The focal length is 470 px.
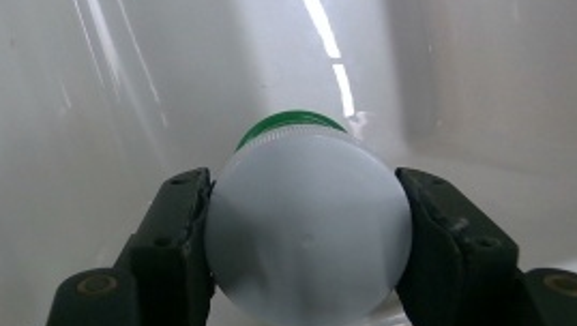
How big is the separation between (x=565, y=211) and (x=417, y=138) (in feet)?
0.313

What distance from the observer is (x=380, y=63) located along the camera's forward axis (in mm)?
216

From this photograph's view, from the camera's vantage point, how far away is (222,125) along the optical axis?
214mm

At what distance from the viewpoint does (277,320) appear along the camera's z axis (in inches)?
3.54

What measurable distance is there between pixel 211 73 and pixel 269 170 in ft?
0.436

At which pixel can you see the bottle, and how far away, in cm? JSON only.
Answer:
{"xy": [305, 241], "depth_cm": 8.8}

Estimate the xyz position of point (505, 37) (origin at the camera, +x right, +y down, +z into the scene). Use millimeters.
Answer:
(82, -48, 183)

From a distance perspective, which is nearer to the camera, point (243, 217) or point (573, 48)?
point (243, 217)

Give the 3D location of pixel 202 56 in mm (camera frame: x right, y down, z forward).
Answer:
(-38, -47, 207)

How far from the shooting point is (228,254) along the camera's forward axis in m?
0.089

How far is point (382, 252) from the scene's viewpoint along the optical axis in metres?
0.089

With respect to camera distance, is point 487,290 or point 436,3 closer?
point 487,290

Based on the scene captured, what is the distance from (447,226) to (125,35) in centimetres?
17.1

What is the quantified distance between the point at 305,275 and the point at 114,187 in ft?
0.487

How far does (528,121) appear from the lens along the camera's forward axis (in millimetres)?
174

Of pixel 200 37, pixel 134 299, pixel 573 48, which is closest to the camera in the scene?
pixel 134 299

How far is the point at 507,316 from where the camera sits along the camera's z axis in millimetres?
73

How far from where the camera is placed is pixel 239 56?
0.209 meters

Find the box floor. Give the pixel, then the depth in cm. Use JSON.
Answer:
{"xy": [26, 63], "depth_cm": 17.4}
